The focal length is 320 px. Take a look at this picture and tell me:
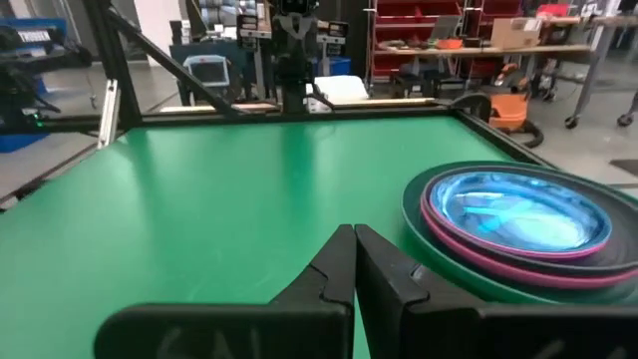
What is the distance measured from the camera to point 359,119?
758 mm

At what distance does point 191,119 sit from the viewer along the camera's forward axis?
0.732 meters

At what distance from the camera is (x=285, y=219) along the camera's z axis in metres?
0.385

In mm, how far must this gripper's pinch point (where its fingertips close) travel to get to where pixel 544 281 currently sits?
218

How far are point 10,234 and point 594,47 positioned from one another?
407.3 centimetres

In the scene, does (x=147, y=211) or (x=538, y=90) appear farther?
(x=538, y=90)

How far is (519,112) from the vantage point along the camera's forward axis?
2970mm

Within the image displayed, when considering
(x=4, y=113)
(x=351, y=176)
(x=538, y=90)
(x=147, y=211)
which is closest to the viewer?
(x=147, y=211)

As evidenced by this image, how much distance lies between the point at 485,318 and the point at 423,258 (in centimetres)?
30.0

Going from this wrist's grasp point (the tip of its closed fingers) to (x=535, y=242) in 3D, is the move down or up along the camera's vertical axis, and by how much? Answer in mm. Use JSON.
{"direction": "down", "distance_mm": 38}

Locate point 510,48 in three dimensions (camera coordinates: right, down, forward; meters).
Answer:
(1.699, -1.187, 2.857)

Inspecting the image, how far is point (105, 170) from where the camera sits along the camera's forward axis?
0.524 m

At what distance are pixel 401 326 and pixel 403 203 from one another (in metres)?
0.296

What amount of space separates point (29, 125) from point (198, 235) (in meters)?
0.627

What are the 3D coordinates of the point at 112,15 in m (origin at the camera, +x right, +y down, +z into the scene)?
(-0.404, -0.320, 0.617)

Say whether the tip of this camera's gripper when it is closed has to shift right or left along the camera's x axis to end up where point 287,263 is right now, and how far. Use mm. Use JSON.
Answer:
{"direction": "left", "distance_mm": 43}

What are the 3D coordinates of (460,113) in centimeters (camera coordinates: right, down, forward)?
(31.1, -15.2, 71.8)

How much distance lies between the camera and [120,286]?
290mm

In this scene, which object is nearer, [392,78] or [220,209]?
[220,209]

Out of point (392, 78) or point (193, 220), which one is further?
point (392, 78)

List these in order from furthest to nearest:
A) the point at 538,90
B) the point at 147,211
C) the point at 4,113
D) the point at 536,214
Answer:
the point at 538,90
the point at 4,113
the point at 147,211
the point at 536,214

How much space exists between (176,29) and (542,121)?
3.704 m

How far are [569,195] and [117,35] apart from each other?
792 millimetres

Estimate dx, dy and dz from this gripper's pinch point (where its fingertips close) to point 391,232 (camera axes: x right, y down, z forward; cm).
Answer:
(6.7, 3.9, 24.8)

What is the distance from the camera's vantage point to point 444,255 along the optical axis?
0.279 m

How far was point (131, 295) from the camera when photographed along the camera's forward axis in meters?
0.280

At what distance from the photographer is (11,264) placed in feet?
1.043
